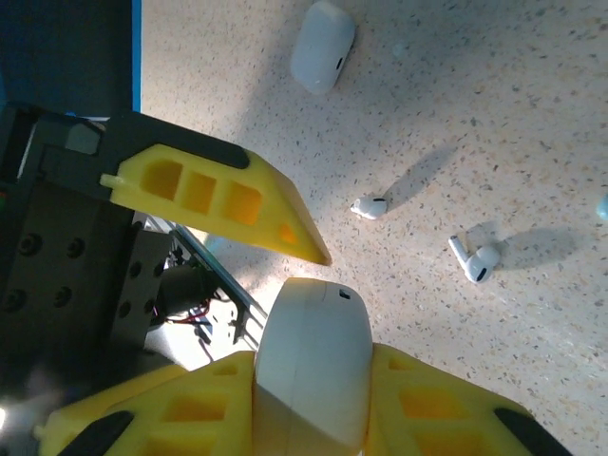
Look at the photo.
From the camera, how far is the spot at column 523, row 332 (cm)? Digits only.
21.3
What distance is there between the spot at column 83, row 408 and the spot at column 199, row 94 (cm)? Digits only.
41.1
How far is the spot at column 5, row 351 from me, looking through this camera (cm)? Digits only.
10.1
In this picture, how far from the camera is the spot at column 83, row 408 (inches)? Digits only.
3.9
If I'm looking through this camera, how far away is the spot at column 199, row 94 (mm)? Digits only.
445
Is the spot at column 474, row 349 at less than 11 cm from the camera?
No
